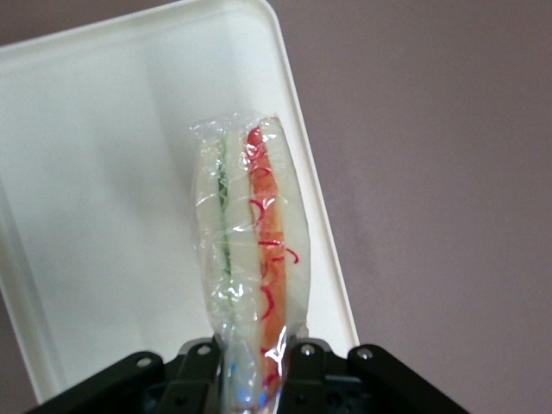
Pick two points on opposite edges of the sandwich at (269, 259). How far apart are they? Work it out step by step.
True size ~ 4.4 cm
Endpoints: (202, 270), (309, 253)
Size in the image = sqrt((309 - 202)**2 + (270 - 253)**2) = 108 px
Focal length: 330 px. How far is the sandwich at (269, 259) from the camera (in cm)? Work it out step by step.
Depth = focal length * true size / size in the image = 330 * 4.4 / 108 = 13.4 cm
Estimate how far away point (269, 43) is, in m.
0.266
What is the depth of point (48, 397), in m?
0.281
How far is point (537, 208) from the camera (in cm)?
28.1
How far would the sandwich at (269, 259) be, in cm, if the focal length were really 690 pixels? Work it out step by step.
Depth = focal length * true size / size in the image = 690 * 4.4 / 108 = 28.1 cm
